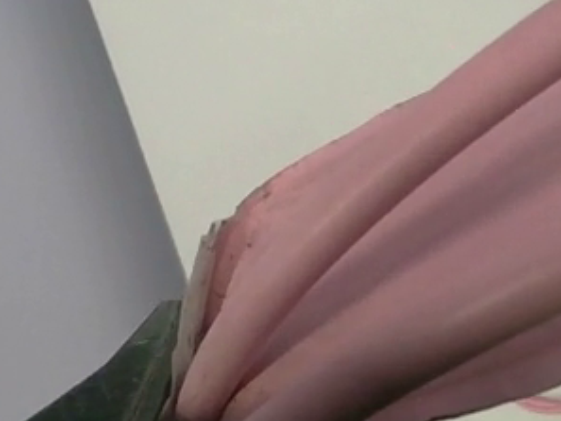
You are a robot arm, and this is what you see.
The camera is separated from the point at (x=378, y=284) by 86 millimeters.
Between the point at (x=371, y=16) and the point at (x=289, y=136), the distance is 95 millimeters.
Of the point at (x=544, y=170) and the point at (x=72, y=240), the more distant from the viewpoint is the point at (x=72, y=240).
Looking through the camera, the point at (x=289, y=136) is about 507 millimeters away.
Seen from the camera, of the point at (x=371, y=16) and the point at (x=524, y=308) the further one is the point at (x=371, y=16).
In camera coordinates, the point at (x=261, y=376) has a depth of 90 millimeters.
